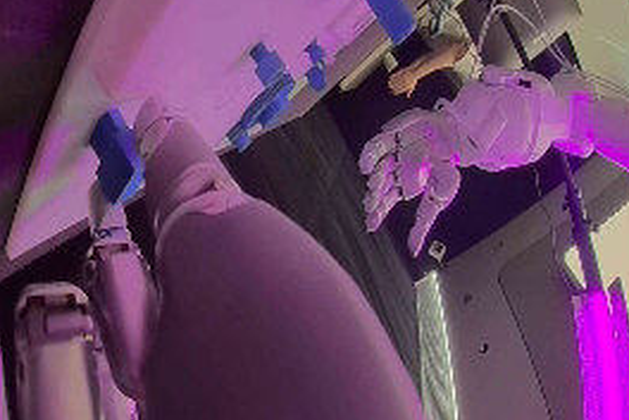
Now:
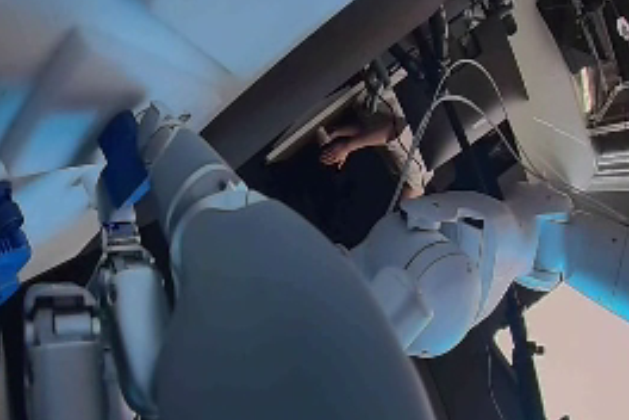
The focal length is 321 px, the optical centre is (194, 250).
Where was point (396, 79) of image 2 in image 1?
[458, 0]
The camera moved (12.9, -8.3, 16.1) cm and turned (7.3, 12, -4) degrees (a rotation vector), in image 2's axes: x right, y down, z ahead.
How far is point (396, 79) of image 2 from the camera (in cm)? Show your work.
Match in image 1: (458, 0)
Lens distortion: too large to triangulate
Depth by eye ≈ 109.3 cm
